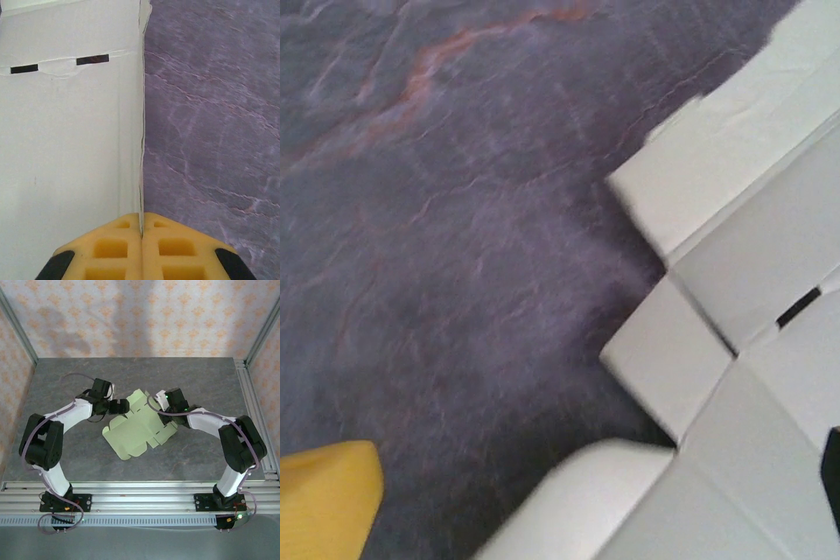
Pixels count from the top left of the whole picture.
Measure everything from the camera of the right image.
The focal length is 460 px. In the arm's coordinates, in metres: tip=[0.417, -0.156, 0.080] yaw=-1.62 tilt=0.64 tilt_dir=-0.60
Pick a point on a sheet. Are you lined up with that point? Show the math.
Sheet: pixel (809, 233)
Going straight down, the gripper lands at: (530, 399)
Gap right in the picture ≈ 0.093 m
Gap up in the picture ≈ 0.056 m
Picture right, in the arm's axes = (cos(yaw), sin(yaw)) = (cos(-1.62), sin(-1.62)) = (-0.049, -0.999)
Picture up, in the arm's axes = (-sin(yaw), cos(yaw)) = (0.999, -0.049)
Move = gap right × picture right + gap up × picture up = 0.093 × (-0.049, -0.999) + 0.056 × (0.999, -0.049) = (0.051, -0.096) m
Target = tip + move = (0.417, -0.156) + (0.051, -0.096) = (0.468, -0.252) m
Length of the move = √(0.051² + (-0.096)²) = 0.109 m
Lined up (within 0.02 m)? 0.109 ≥ 0.02, so no
